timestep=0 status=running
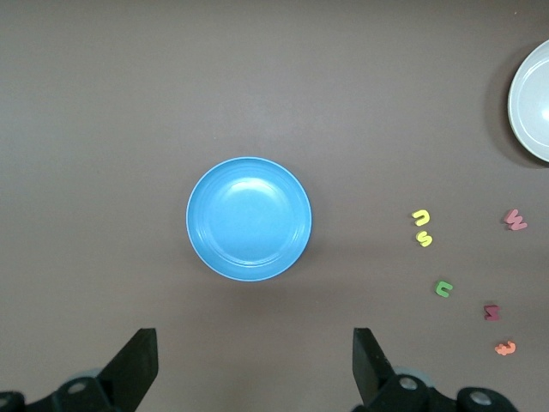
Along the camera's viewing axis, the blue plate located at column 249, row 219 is 0.543 metres out.
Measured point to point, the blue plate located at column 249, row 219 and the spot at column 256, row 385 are 0.293 metres apart.
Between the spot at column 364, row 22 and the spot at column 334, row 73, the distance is 0.090 metres.
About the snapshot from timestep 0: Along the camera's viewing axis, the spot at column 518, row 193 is 0.537 metres out.
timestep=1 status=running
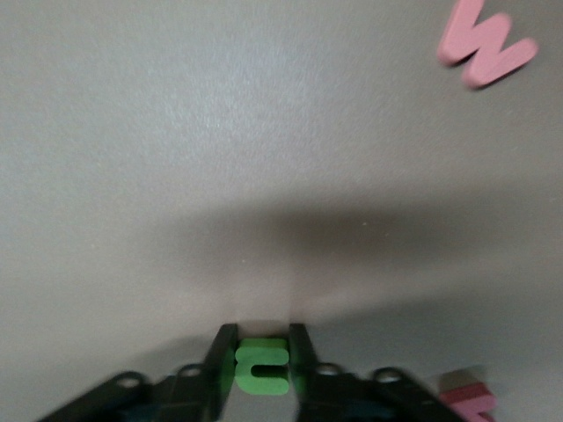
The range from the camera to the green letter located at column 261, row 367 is 0.153 metres.
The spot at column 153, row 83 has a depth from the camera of 0.140 metres.
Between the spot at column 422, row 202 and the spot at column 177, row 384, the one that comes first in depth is the spot at column 177, row 384.
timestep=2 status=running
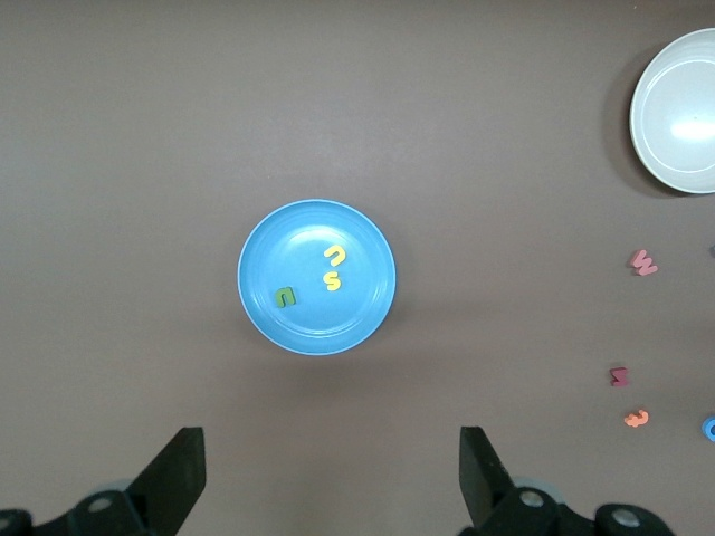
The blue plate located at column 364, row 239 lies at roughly 0.555 metres from the camera.
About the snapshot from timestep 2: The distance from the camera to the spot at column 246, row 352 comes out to 0.576 metres.
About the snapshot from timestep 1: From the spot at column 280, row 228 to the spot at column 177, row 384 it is 0.069 metres.
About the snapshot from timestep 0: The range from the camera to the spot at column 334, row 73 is 0.522 metres.
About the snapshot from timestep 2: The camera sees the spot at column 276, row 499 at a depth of 0.603 metres.
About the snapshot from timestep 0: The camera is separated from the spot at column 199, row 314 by 0.565 metres.
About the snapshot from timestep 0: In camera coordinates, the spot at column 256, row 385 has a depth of 0.576 metres.
